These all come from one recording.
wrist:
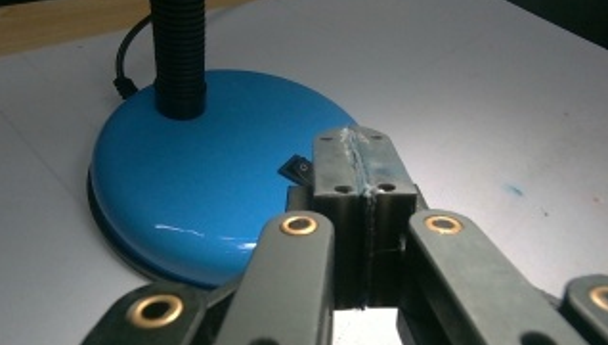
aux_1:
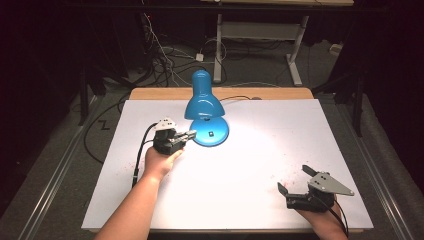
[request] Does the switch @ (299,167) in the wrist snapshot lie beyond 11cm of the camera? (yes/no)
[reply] yes
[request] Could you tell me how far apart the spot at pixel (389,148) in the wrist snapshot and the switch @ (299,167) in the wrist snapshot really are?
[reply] I'd say 9.5cm.
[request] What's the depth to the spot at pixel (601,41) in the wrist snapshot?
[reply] Approximately 48.9cm.
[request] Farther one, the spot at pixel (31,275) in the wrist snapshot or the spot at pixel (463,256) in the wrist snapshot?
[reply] The spot at pixel (31,275) in the wrist snapshot lies farther out.
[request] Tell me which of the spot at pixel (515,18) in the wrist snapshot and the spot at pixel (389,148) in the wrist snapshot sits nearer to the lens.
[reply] The spot at pixel (389,148) in the wrist snapshot, it seems.
